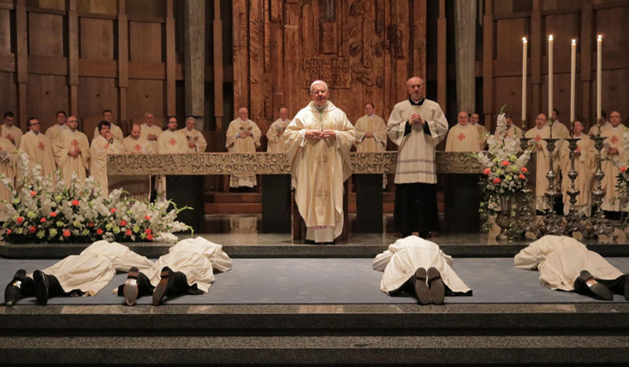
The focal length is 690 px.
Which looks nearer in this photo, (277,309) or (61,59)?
(277,309)

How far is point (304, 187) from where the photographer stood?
707 centimetres

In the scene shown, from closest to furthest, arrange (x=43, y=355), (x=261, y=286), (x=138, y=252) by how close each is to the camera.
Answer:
(x=43, y=355)
(x=261, y=286)
(x=138, y=252)

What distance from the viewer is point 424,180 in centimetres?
733

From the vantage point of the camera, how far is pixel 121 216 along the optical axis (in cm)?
732

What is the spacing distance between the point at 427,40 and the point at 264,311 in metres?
11.0

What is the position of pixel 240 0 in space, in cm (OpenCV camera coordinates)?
(-146, -364, 1383)

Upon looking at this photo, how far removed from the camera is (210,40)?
14492 mm

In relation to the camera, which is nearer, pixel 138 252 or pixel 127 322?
pixel 127 322

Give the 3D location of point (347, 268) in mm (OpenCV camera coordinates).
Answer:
(294, 765, 6253)

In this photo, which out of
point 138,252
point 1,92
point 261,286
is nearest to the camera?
point 261,286

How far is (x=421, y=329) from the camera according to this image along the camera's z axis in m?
4.44

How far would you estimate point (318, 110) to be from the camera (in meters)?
7.41

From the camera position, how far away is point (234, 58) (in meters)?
13.8

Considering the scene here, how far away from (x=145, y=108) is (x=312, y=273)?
884 cm

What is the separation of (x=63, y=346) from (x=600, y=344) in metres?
3.33

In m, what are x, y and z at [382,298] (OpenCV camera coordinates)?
(0.47, 0.81, 4.86)

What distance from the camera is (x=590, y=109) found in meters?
12.5

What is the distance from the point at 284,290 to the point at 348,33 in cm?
944

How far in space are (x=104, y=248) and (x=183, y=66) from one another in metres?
8.59

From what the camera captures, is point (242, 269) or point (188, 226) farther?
point (188, 226)

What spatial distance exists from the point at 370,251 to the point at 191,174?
94.0 inches

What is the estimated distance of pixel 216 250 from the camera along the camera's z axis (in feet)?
19.8
